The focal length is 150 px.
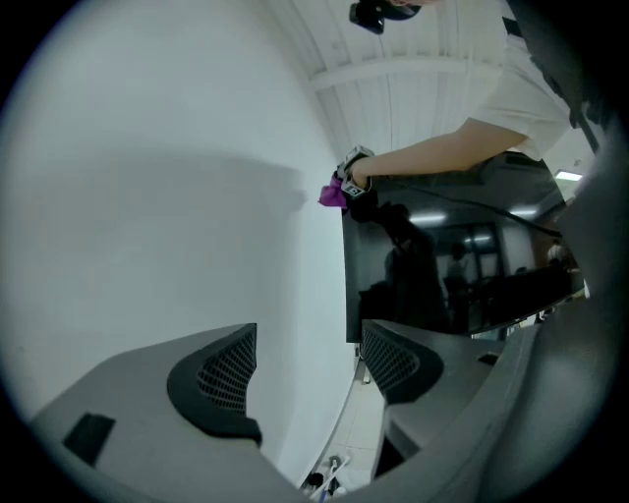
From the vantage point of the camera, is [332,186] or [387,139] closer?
[332,186]

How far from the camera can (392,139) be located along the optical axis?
1527mm

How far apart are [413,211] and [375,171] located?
0.228m

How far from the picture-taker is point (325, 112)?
127.3cm

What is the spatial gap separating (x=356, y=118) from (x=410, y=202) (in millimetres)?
1562

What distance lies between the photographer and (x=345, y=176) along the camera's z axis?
444 millimetres

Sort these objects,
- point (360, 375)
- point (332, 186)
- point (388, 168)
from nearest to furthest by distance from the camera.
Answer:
point (388, 168), point (332, 186), point (360, 375)

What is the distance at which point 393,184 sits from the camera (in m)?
0.514

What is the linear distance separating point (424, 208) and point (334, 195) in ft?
1.081

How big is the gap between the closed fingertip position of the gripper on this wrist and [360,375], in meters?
2.106

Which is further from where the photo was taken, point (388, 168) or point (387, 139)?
point (387, 139)

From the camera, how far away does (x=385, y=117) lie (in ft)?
4.116

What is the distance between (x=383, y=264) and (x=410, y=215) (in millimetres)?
203

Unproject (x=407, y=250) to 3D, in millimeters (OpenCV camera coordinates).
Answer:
(309, 5, 439)

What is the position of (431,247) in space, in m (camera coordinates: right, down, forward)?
(0.388, -0.005, 0.409)

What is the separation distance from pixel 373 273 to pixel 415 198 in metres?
0.318

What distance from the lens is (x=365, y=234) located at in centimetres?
50.6

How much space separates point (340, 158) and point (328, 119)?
51.4 cm

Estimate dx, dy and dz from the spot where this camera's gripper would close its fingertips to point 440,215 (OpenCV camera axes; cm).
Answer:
(43.7, -16.9, 30.8)

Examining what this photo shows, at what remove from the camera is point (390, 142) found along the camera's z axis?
1.576 meters

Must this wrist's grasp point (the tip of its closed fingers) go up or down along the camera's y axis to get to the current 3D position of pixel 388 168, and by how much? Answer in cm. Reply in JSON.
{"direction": "up", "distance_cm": 25.3}

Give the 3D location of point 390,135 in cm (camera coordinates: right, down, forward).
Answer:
(97.1, -142.6, 146.6)

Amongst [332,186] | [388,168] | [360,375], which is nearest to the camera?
[388,168]

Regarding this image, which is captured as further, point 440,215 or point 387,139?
point 387,139

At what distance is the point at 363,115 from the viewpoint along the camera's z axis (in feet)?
4.185

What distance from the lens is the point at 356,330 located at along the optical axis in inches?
17.10
